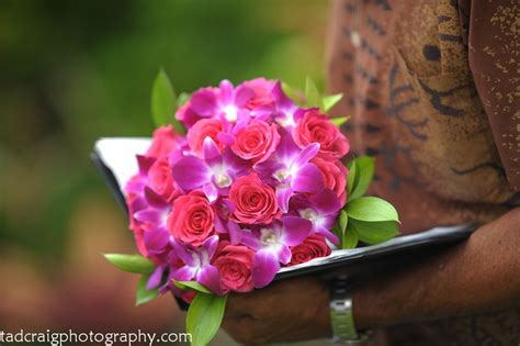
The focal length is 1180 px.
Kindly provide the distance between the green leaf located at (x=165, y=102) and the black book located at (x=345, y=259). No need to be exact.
267 mm
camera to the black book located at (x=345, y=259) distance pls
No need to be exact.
967 mm
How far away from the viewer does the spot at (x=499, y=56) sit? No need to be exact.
950 mm
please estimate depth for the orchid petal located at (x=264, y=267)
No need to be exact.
969 mm
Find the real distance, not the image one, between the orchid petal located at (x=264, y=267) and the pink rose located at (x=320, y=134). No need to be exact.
125 mm
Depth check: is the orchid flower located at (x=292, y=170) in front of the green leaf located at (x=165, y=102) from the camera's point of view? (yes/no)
Yes
